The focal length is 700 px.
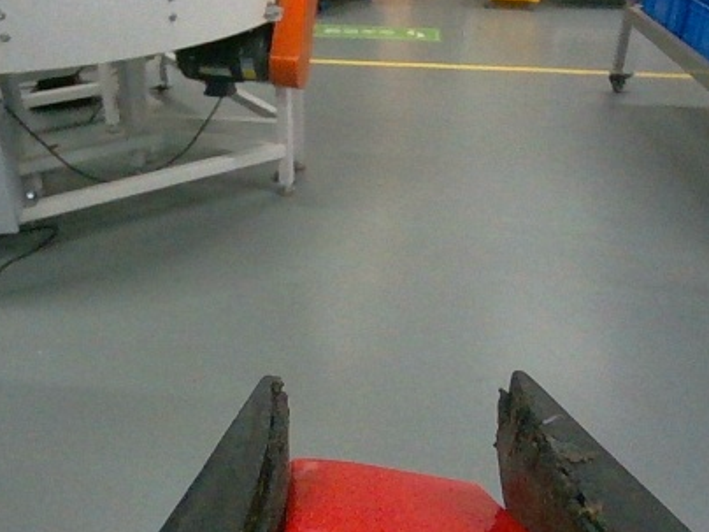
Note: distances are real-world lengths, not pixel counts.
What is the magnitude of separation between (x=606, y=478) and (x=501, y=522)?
0.02m

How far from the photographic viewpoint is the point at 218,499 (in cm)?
7.2

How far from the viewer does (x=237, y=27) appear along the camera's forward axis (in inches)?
73.41

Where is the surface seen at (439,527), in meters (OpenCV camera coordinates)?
(0.010, 0.030, 0.083)

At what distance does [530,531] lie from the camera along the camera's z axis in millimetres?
81

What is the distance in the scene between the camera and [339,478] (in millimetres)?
93

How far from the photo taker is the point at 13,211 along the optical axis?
1785 mm

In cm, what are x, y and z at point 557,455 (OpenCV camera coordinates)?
(2.2, 2.1, 7.8)

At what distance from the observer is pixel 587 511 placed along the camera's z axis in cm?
7.1

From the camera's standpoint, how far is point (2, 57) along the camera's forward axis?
1.52m

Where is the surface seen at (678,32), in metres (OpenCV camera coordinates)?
(1.233, -0.894, 2.725)

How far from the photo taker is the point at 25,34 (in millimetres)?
1519

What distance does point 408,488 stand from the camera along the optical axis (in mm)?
92
